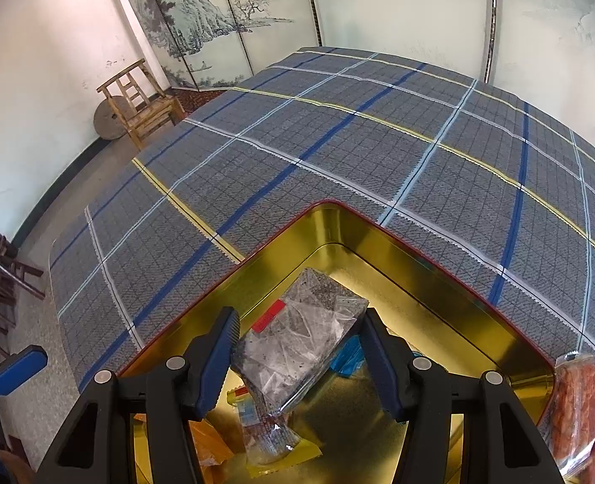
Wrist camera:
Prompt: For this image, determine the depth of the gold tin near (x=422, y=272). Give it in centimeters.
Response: 12.5 centimeters

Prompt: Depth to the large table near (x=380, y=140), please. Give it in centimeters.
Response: 24.8 centimeters

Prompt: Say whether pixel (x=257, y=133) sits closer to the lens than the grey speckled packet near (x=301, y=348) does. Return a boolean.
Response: false

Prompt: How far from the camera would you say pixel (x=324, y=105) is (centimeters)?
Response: 30.7 centimeters

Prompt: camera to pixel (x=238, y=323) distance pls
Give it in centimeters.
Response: 11.5 centimeters

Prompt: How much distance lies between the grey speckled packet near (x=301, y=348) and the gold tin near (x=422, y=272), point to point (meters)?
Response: 0.075 meters

